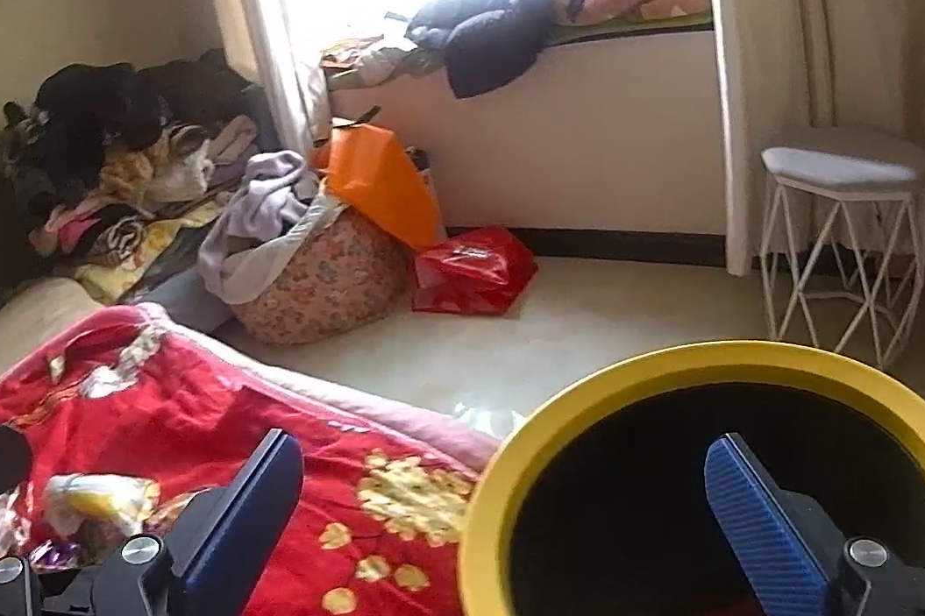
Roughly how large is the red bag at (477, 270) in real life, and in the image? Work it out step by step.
True size ≈ 35.4 cm
Opposite edges: (414, 269), (535, 271)
Size in pixels = √((535 - 414)² + (271 - 269)²) = 121 px
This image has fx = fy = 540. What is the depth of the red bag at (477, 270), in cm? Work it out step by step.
Distance = focal length · true size / size in pixels = 540 · 35.4 / 121 = 158.0 cm
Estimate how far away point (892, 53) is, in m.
0.810
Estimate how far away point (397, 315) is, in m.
1.552
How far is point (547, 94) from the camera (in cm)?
137.8
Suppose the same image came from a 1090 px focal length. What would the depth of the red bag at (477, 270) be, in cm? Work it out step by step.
Distance = focal length · true size / size in pixels = 1090 · 35.4 / 121 = 318.9 cm
